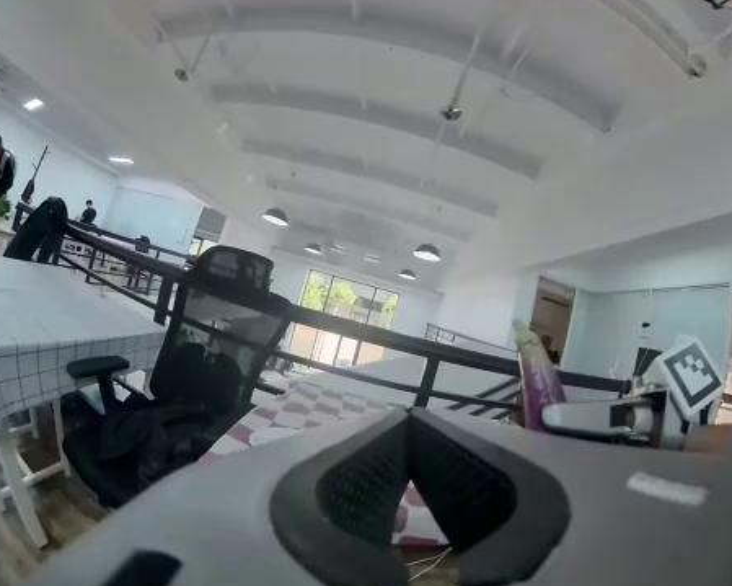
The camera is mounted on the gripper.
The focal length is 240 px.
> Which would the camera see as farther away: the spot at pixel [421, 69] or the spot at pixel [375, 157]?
The spot at pixel [375, 157].
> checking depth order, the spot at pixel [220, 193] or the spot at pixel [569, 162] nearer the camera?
The spot at pixel [569, 162].
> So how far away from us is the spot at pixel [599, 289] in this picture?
Roughly 3.24 m.
